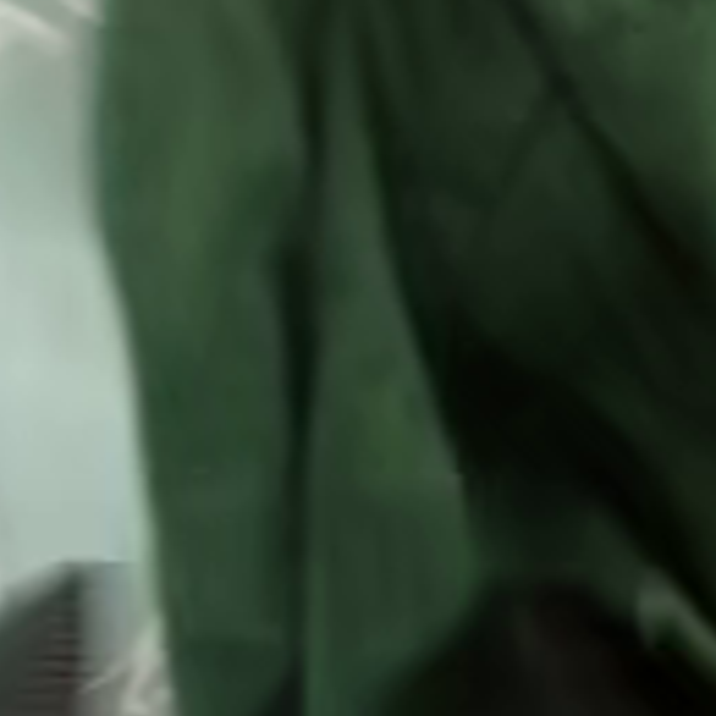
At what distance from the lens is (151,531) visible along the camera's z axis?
22.4 cm

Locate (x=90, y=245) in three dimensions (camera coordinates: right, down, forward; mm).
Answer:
(-39, -17, 195)

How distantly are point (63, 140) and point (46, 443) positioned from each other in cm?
4.8

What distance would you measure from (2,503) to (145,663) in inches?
1.90

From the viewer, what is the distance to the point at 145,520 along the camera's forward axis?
0.223 meters

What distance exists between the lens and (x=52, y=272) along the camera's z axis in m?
0.193

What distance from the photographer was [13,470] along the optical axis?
0.669 ft

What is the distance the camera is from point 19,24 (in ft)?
0.577

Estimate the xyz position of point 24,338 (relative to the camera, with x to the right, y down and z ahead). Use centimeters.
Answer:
(-4.9, -0.3, 19.5)

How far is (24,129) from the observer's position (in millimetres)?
182

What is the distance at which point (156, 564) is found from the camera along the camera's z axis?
0.228 metres

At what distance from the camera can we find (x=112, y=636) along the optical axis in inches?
9.05

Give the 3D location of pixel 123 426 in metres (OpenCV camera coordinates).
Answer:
(-0.038, 0.011, 0.212)

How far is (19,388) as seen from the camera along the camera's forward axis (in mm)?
198
